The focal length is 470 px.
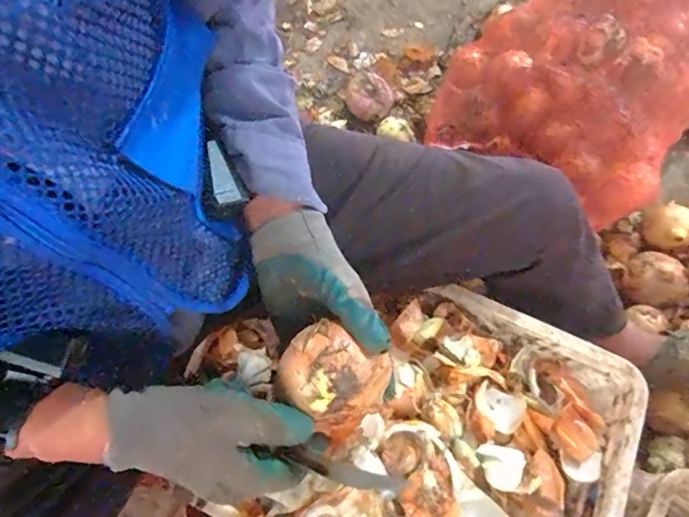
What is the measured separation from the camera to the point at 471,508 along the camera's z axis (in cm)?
54.6

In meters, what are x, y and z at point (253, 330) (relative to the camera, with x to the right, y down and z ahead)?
(-0.117, 0.092, 0.608)

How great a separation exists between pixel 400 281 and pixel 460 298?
8.6 cm

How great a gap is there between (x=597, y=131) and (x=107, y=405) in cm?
90.8

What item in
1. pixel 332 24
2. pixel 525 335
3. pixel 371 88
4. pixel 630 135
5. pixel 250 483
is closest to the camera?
pixel 250 483

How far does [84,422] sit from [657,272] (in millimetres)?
905

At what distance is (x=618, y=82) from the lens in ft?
2.827

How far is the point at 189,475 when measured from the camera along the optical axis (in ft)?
1.145

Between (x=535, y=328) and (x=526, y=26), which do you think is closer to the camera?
(x=535, y=328)

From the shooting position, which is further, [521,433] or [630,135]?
[630,135]

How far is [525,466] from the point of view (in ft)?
1.845

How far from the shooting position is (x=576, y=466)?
0.571 meters

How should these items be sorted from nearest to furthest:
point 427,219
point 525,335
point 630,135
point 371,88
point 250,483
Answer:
1. point 250,483
2. point 427,219
3. point 525,335
4. point 630,135
5. point 371,88

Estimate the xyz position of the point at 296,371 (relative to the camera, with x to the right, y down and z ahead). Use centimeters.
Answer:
(-3.9, 9.1, 38.1)

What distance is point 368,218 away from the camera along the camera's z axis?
56.9 cm

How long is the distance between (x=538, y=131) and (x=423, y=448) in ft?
2.278

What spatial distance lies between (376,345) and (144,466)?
19.5cm

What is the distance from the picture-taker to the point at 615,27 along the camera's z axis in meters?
0.861

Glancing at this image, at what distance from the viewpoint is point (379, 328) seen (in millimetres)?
382

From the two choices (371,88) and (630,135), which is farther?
(371,88)

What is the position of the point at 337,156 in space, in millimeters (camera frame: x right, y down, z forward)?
(-9, -123, 567)

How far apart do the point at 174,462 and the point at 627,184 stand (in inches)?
32.47

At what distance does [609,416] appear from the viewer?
23.17 inches
